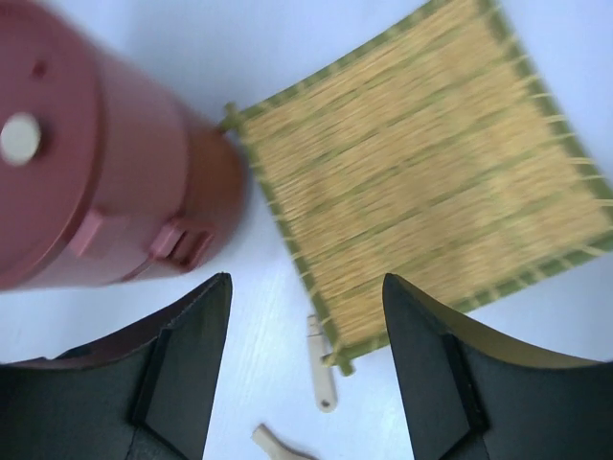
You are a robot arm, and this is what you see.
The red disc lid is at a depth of 16.9 cm.
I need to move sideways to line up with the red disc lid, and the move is 11.7 cm left.
